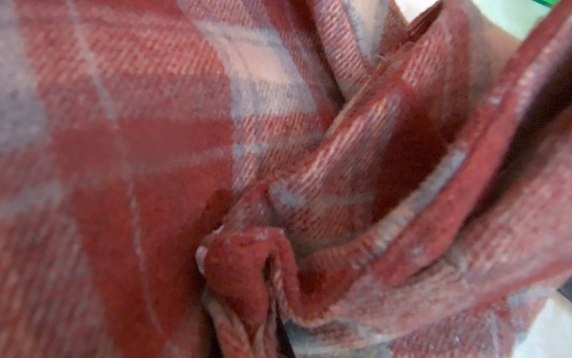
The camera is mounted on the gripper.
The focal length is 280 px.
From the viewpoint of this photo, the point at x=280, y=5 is 107 millimetres away.
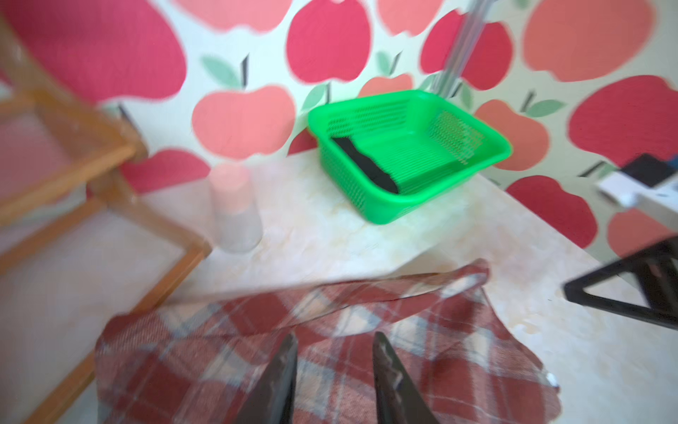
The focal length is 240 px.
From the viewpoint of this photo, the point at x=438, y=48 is 582 millimetres away.
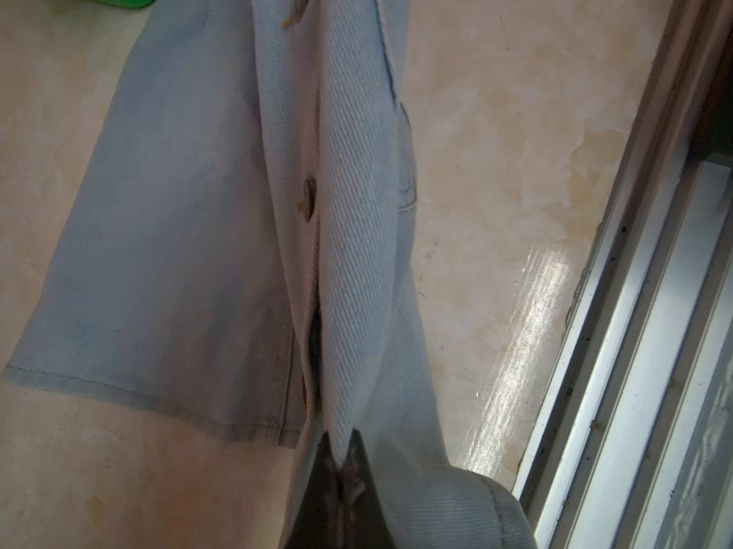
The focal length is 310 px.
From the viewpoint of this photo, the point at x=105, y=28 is 285 millimetres away.
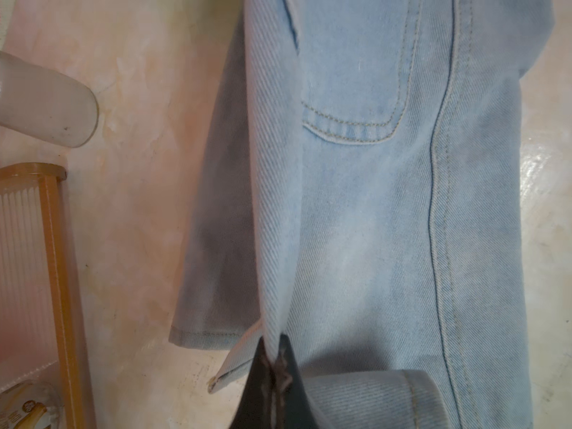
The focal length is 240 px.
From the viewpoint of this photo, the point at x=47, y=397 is 227 millimetres away.
